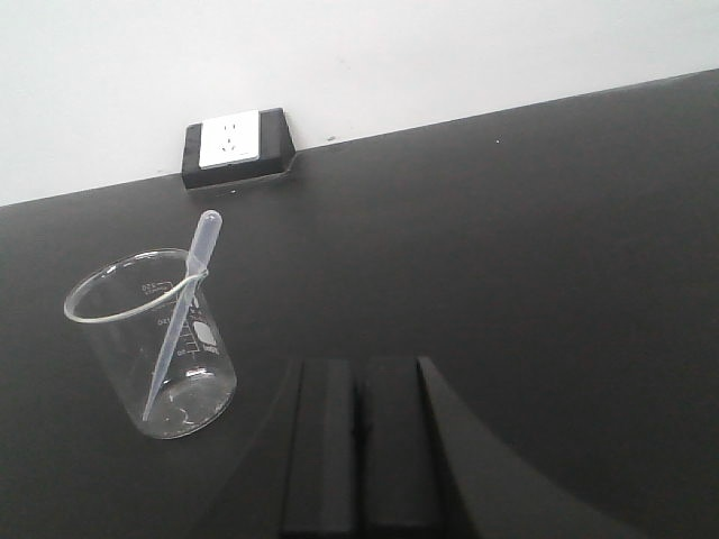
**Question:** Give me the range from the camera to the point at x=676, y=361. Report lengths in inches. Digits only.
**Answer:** 12.2

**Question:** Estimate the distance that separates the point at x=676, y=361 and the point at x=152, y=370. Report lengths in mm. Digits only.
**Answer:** 296

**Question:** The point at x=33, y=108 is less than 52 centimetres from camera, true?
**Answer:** Nope.

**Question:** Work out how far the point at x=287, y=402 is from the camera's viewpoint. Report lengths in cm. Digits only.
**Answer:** 9.8

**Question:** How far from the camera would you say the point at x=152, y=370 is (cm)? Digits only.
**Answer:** 32.0

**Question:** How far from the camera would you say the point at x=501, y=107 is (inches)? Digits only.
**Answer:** 31.3

